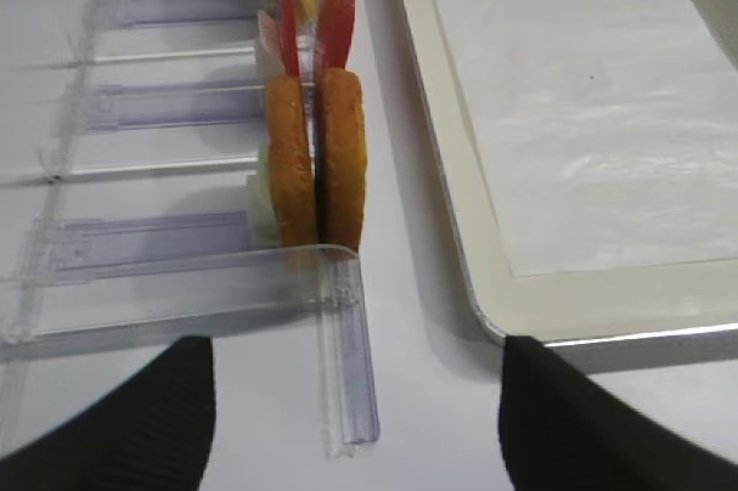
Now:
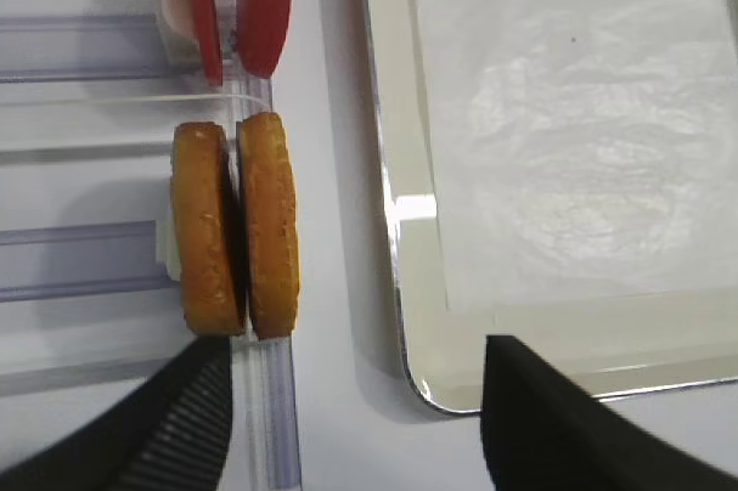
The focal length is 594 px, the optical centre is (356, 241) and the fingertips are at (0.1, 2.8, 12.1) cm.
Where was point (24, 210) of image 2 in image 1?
[138, 208]
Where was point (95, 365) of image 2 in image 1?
[183, 319]
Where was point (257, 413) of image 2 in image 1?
[330, 371]
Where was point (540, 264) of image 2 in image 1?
[594, 239]
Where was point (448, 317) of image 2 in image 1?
[512, 283]
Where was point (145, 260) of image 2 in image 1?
[235, 240]
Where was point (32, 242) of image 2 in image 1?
[140, 231]
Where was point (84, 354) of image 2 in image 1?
[175, 311]
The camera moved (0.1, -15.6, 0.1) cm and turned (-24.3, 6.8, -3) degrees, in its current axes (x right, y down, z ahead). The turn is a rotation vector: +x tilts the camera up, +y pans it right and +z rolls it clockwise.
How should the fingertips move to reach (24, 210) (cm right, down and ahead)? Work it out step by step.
Same point in image 1: (138, 208)
Lens distortion: small
Corrected for the turn = (138, 208) rotated by (24.3, -6.8, 3) degrees = (26, -95)
Parallax in y = -95 − 210 = -305 px
Pixels from centre = -95 − 241 = -336 px
Depth = (focal length × move down − pixels from centre × move ahead) ÷ parallax = (594 × (-15.6) − (-336) × 0.1) ÷ (-305) = (-9266.4 − (-33.6)) ÷ (-305) = -9232.8 ÷ (-305) = 30.3 cm
Right of the camera ≈ -16.7 cm
Down from the camera ≈ -1.5 cm
From the fingertips = (right, down, depth) − fingertips = (-16.7, -1.5, 30.3) − (0.1, 2.8, 12.1) = (-16.8, -4.3, 18.2) cm
Between the fingers? no
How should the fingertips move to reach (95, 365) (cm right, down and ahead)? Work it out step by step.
Same point in image 1: (183, 319)
Lens distortion: small
Corrected for the turn = (183, 319) rotated by (24.3, -6.8, 3) degrees = (96, 47)
Parallax in y = 47 − 365 = -318 px
Pixels from centre = 47 − 241 = -194 px
Depth = (focal length × move down − pixels from centre × move ahead) ÷ parallax = (594 × (-15.6) − (-194) × 0.1) ÷ (-318) = (-9266.4 − (-19.4)) ÷ (-318) = -9247 ÷ (-318) = 29.1 cm
Right of the camera = (x − centre x) × depth ÷ focal length = (95 − 356) × 29.1 ÷ 594 = -12.8 cm
Down from the camera = (y − centre y) × depth ÷ focal length = (365 − 241) × 29.1 ÷ 594 = 6.1 cm
From the fingertips = (right, down, depth) − fingertips = (-12.8, 6.1, 29.1) − (0.1, 2.8, 12.1) = (-12.9, 3.3, 17.0) cm
Between the fingers? no
